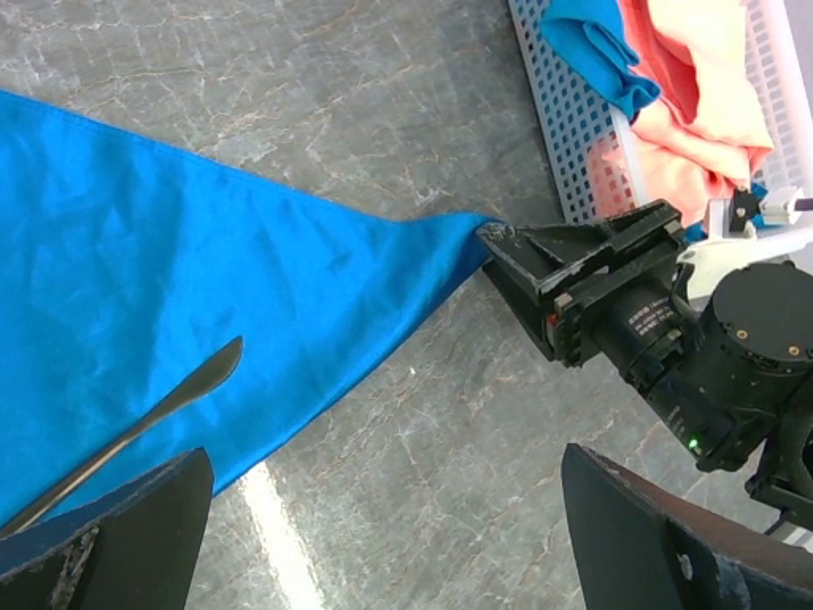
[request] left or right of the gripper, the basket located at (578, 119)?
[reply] Pretty sure it's right.
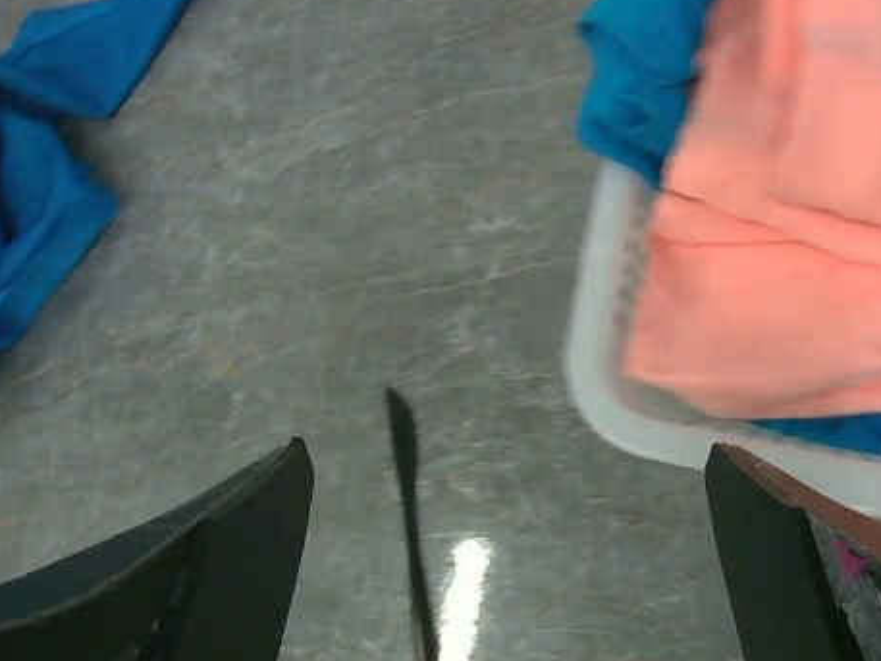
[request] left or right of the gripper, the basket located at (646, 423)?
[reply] Pretty sure it's right.
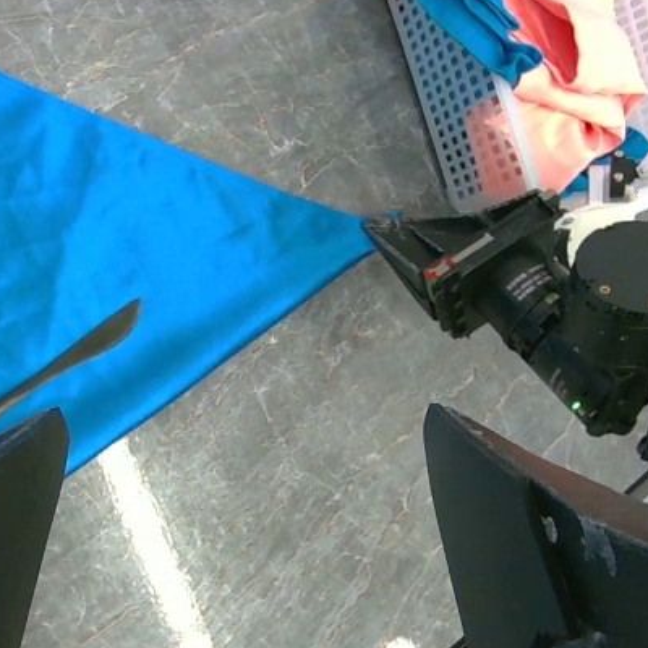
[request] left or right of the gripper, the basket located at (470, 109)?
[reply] Pretty sure it's right.
